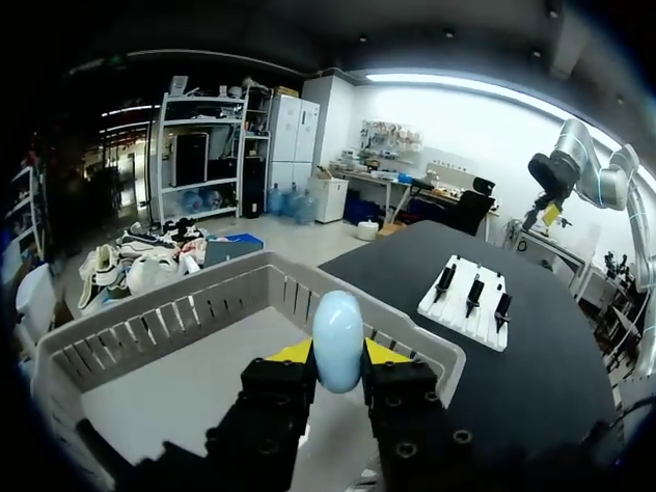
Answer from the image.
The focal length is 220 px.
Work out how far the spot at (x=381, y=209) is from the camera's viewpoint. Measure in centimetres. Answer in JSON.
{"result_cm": 325}
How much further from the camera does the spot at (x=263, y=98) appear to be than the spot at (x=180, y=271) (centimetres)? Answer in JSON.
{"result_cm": 224}
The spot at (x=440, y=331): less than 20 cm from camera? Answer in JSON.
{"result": false}
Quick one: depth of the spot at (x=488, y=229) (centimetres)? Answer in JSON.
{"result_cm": 223}
